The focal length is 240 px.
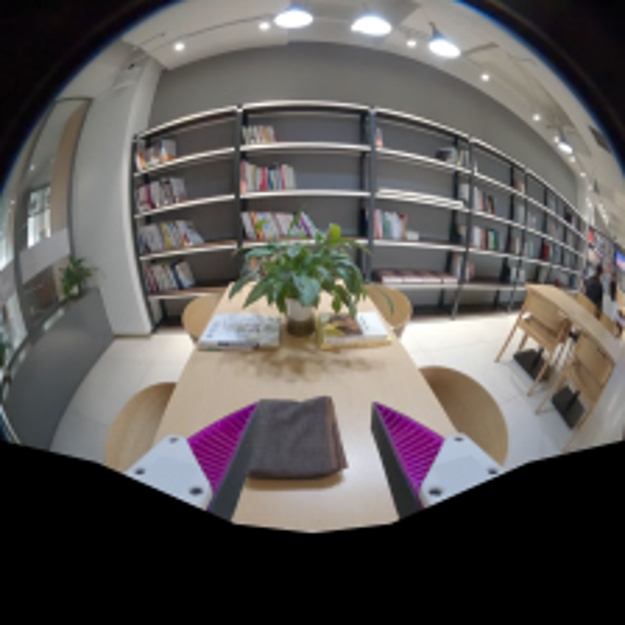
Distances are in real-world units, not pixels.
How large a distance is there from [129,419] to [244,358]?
0.42m

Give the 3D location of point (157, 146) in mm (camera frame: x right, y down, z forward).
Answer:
(-1430, -1520, 1472)

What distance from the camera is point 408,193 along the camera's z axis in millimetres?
1844

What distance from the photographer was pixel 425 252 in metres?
2.44

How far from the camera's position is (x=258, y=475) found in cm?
36.7

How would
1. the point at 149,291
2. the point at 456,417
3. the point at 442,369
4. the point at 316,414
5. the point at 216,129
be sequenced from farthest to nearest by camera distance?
the point at 149,291 → the point at 216,129 → the point at 442,369 → the point at 456,417 → the point at 316,414

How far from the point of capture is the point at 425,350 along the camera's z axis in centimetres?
201.6

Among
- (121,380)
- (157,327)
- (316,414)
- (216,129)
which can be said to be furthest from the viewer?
(157,327)

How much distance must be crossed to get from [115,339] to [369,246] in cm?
286.8

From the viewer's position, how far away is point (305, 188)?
200.5 cm

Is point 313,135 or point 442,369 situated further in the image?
point 313,135

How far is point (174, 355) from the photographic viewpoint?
1.89 m

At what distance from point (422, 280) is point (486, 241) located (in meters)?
1.03

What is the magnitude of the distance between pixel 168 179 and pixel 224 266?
104.7 cm

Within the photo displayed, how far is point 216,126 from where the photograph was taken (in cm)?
163.7

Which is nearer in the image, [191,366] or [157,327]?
[191,366]

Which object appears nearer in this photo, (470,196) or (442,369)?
(442,369)

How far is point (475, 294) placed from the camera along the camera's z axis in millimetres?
2704

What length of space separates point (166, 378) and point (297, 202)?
189.0 centimetres

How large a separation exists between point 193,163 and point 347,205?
4.989ft

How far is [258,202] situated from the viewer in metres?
2.04

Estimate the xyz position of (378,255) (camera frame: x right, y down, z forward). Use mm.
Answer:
(669, -581, 2412)

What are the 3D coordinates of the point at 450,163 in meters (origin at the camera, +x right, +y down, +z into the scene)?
(1.348, -1.456, 1.766)
